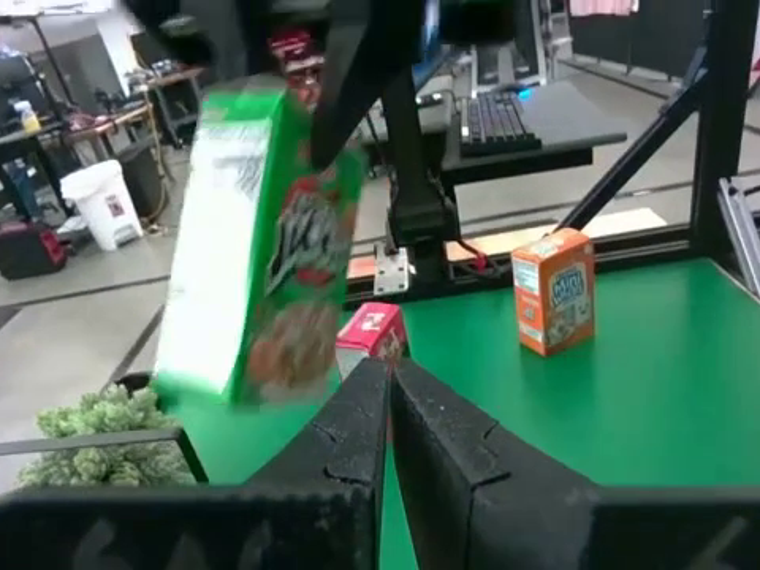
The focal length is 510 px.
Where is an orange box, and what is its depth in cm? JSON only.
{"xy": [551, 262], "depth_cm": 52.1}
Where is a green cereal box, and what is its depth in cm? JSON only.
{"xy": [257, 290], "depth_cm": 17.7}
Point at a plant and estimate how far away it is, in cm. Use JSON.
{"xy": [136, 464], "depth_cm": 42.3}
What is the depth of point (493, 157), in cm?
104.6
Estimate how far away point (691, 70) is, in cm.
58.4
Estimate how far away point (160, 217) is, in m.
4.499
